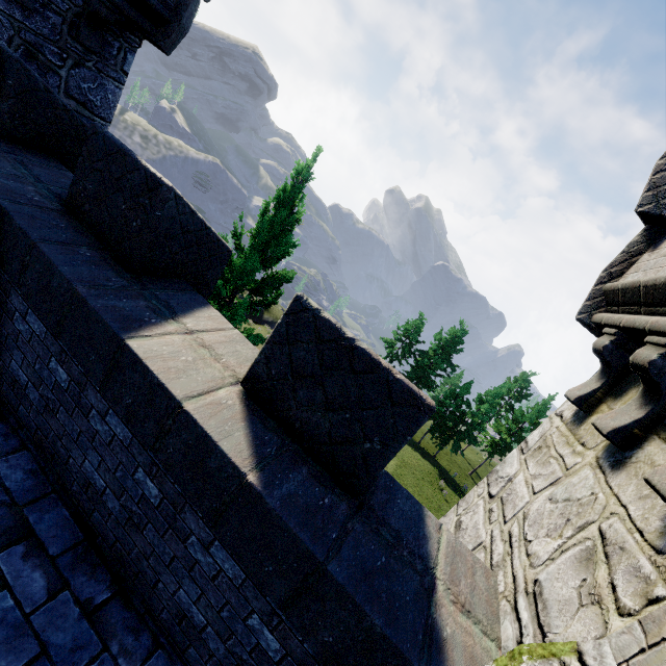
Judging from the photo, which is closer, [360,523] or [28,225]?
[360,523]

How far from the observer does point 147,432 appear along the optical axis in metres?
2.49

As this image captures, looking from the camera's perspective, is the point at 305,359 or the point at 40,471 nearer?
the point at 305,359

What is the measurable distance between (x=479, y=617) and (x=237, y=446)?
6.71 ft

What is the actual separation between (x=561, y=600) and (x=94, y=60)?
10.2 metres

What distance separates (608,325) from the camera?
11.6 ft

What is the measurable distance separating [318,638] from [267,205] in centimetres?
994

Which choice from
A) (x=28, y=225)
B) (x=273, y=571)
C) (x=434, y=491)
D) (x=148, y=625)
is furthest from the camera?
(x=434, y=491)

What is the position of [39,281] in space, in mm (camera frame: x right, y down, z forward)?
(-2571, -450, 2912)

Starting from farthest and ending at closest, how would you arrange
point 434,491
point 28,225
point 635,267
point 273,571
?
point 434,491
point 635,267
point 28,225
point 273,571

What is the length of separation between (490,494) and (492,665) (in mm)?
2337

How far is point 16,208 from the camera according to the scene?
10.3 ft

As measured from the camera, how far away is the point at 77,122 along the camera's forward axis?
4699 mm

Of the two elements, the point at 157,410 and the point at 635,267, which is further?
the point at 635,267

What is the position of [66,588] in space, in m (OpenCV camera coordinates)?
(-2.03, 1.94, 2.53)

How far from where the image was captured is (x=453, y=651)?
1.97 meters

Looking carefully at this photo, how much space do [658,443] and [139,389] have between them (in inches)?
147

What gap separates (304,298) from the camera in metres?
2.61

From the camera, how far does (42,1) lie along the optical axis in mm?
5480

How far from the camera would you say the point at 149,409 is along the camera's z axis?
8.09ft

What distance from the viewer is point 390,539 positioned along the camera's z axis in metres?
2.43

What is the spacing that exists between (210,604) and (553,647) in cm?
213

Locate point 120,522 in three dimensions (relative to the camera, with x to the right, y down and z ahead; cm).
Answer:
(-173, 155, 271)
